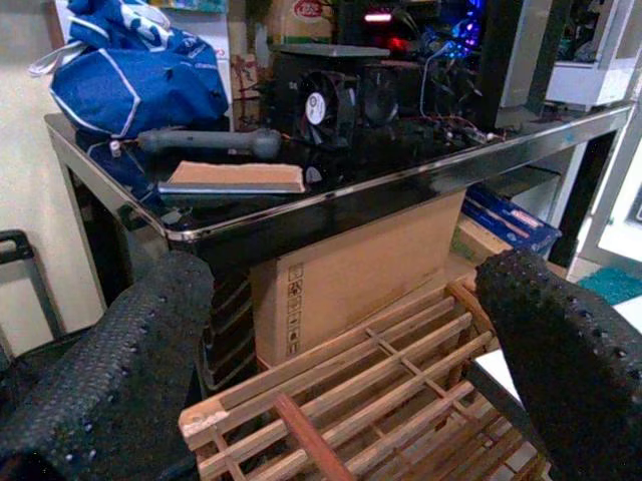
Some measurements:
The camera sees the surface at [275, 342] at a depth of 56.9 centimeters.
In terms of distance to the camera, between the surface at [467, 211] and the surface at [270, 172] the larger belongs to the surface at [467, 211].
The surface at [556, 191] sits 127.2 centimeters from the camera.
